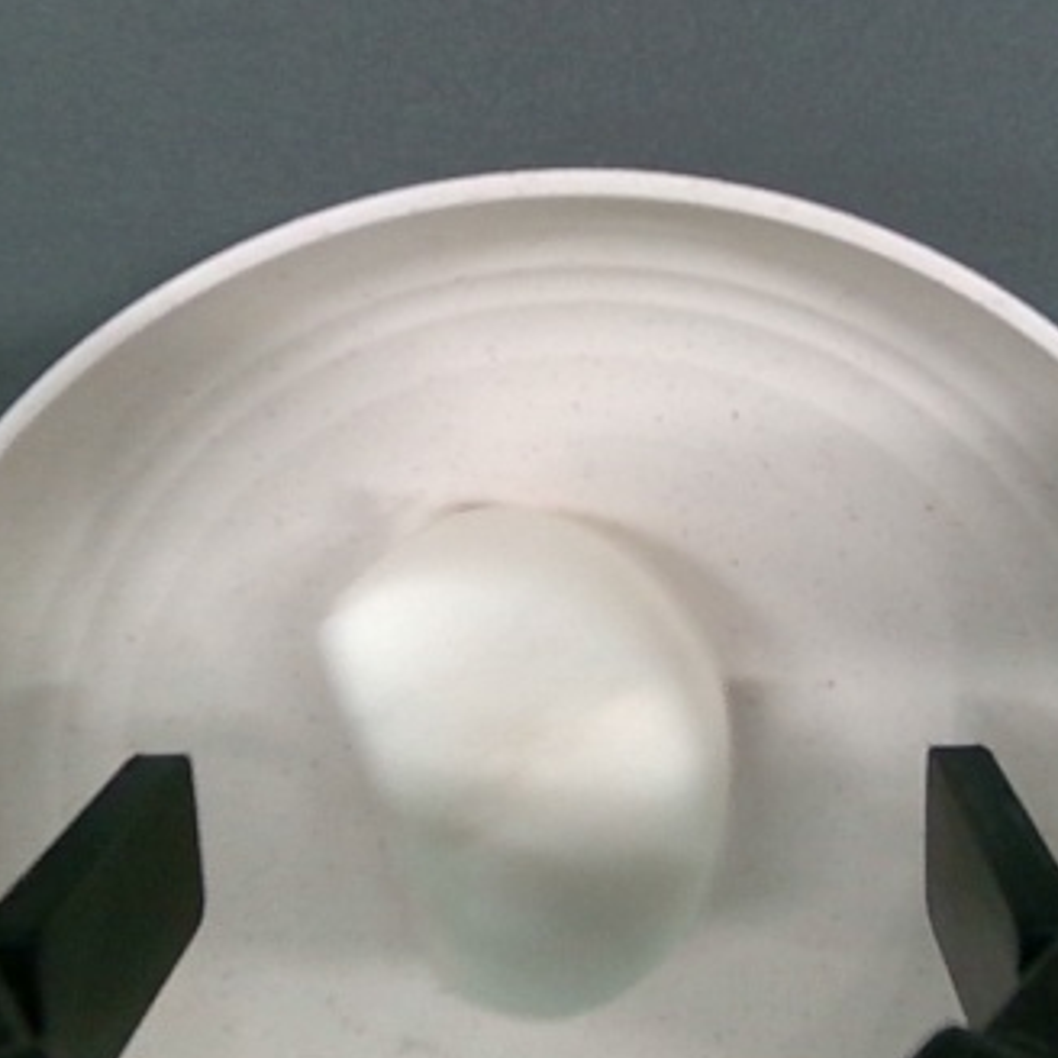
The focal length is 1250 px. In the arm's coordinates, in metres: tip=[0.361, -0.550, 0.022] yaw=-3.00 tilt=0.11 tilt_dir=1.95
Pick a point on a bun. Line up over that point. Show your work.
Bun: pixel (540, 746)
Spot straight below the gripper: (571, 754)
Error right in the picture ≈ -0.005 m
Error up in the picture ≈ 0.002 m
Picture right, in the arm's axes = (cos(yaw), sin(yaw)) = (cos(-3.00), sin(-3.00)) = (-0.990, -0.141)
Picture up, in the arm's axes = (-sin(yaw), cos(yaw)) = (0.141, -0.990)
Move = error right × picture right + error up × picture up = -0.005 × (-0.990, -0.141) + 0.002 × (0.141, -0.990) = (0.005, -0.001) m
Target = tip + move = (0.361, -0.550) + (0.005, -0.001) = (0.366, -0.551) m
Length of the move = √(0.005² + (-0.001)²) = 0.005 m
Lined up before moving (within 0.02 m)? 0.005 < 0.02, so yes
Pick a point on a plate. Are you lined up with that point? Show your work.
Plate: pixel (575, 217)
Spot straight below the gripper: (571, 754)
Error right in the picture ≈ 0.003 m
Error up in the picture ≈ 0.079 m
Picture right, in the arm's axes = (cos(yaw), sin(yaw)) = (cos(-3.00), sin(-3.00)) = (-0.990, -0.141)
Picture up, in the arm's axes = (-sin(yaw), cos(yaw)) = (0.141, -0.990)
Move = error right × picture right + error up × picture up = 0.003 × (-0.990, -0.141) + 0.079 × (0.141, -0.990) = (0.008, -0.079) m
Target = tip + move = (0.361, -0.550) + (0.008, -0.079) = (0.369, -0.629) m
Length of the move = √(0.008² + (-0.079)²) = 0.079 m
Lined up (within 0.02 m)? 0.079 ≥ 0.02, so no
